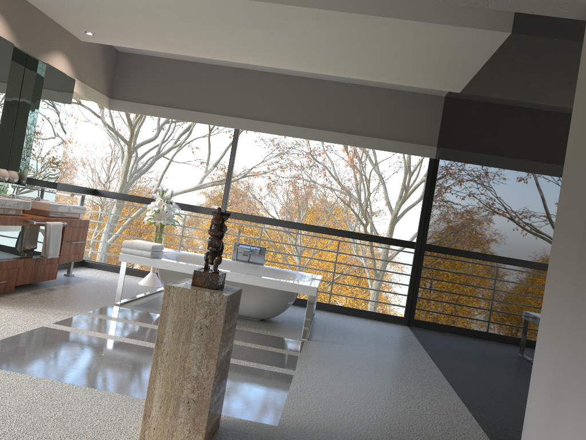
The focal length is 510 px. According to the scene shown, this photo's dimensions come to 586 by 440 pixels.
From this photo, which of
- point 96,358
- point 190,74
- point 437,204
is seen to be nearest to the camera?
point 96,358

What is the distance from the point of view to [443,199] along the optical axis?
552 cm

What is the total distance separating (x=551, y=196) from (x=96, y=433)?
2.49 meters

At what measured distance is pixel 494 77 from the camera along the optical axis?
13.8 ft

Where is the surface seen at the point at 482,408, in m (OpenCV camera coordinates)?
(1.19, 1.21, 3.18)

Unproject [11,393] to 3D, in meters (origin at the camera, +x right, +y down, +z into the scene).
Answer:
(-1.39, 0.88, 2.51)

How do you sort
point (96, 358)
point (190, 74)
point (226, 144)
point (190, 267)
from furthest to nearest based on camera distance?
1. point (226, 144)
2. point (190, 74)
3. point (190, 267)
4. point (96, 358)

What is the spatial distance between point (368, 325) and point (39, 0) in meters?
4.94

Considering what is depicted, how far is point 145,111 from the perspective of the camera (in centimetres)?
690

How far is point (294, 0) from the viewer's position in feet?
13.4

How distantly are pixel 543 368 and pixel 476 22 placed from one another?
2.72 m

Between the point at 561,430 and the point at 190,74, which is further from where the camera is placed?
the point at 190,74

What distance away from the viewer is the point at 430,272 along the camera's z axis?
562cm

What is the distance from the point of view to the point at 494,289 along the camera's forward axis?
10.9ft

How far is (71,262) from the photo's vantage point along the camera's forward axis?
606cm

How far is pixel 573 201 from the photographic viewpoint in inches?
94.0

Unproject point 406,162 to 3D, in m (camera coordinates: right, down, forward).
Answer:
(4.38, -2.01, 19.65)

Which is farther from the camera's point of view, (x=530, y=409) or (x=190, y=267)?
(x=190, y=267)

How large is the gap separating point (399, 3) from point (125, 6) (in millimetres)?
2511

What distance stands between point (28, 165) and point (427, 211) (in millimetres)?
4664

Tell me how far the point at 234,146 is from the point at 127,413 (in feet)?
15.4

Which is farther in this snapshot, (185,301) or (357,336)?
(357,336)

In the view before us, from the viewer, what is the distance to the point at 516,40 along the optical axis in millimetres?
3753
